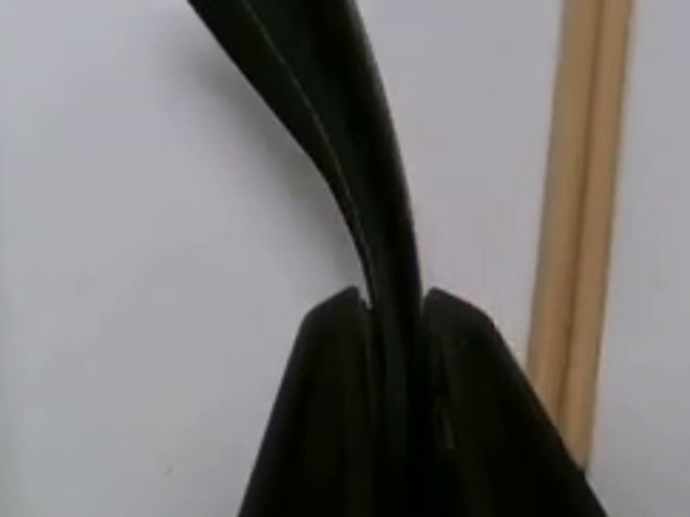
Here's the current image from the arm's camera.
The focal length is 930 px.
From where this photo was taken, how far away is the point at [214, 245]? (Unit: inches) About 6.7 in.
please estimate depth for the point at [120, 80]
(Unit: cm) Roughly 17.6 cm from the viewpoint.
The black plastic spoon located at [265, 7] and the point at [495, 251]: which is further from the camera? The more distant is the point at [495, 251].
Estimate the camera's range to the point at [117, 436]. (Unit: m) That's 0.165 m.
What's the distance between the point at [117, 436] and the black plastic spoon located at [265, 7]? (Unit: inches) 3.5 in or so.
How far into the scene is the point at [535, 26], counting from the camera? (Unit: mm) Close to 177 mm.
